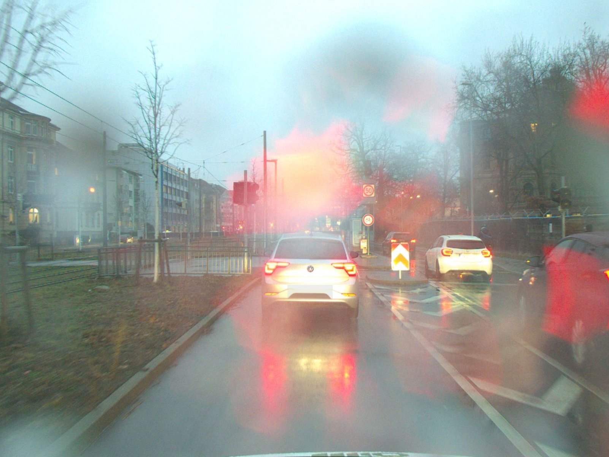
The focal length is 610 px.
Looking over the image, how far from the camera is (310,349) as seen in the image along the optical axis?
9.79 m

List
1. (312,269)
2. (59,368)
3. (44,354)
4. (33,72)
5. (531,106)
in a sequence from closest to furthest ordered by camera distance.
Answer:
1. (59,368)
2. (44,354)
3. (33,72)
4. (312,269)
5. (531,106)

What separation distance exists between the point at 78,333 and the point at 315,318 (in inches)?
138

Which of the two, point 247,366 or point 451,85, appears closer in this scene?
point 247,366

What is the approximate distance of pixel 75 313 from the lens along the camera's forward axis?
11.4 meters

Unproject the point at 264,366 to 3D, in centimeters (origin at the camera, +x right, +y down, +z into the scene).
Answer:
(-63, 206, 969)

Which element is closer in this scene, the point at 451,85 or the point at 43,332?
the point at 43,332

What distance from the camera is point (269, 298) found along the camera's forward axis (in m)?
9.92

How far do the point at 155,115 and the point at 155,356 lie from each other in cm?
1102

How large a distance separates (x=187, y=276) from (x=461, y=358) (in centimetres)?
874

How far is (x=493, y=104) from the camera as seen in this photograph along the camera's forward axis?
1819 inches

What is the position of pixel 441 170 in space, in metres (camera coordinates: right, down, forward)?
(4.05, -1.63, 18.06)

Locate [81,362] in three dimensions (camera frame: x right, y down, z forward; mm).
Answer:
(-2422, 1390, 6789)

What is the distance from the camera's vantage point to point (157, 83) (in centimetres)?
1668

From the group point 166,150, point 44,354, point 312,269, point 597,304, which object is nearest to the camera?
point 597,304

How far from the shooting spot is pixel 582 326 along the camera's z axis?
261 inches

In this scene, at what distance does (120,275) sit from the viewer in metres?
19.8

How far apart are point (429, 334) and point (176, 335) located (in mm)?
11126

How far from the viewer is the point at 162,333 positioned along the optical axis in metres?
8.55

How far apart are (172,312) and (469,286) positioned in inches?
406

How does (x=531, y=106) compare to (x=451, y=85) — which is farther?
(x=531, y=106)

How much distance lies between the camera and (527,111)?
44.8m

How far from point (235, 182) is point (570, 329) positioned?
54.9 feet
